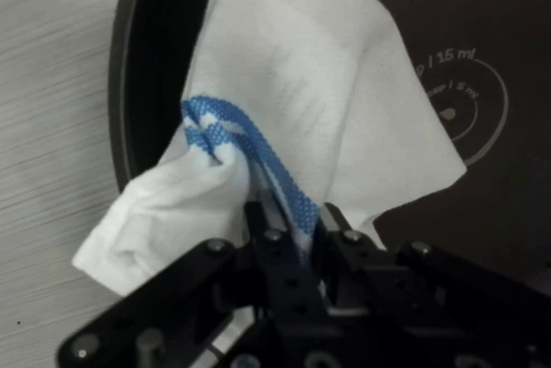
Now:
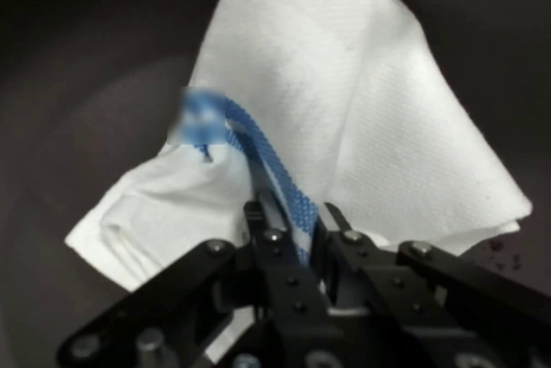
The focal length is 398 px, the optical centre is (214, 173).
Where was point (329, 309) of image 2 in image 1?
on the gripper
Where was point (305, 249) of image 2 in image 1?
moved
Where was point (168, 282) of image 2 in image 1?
on the gripper
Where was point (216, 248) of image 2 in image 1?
on the gripper
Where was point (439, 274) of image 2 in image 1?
on the gripper
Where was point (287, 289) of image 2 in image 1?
on the gripper
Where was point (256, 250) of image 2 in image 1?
on the gripper
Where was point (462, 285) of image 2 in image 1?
on the gripper
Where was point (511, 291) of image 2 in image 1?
on the gripper
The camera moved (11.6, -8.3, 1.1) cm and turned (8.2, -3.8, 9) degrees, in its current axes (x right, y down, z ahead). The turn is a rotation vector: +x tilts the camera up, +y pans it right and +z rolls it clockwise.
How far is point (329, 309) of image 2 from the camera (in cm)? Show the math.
Same point in image 1: it moves with the camera, so can't triangulate
Depth by eye ≈ 9.1 cm
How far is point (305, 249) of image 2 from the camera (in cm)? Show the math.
Same point in image 1: it moved, so can't triangulate
Depth by eye ≈ 14.8 cm
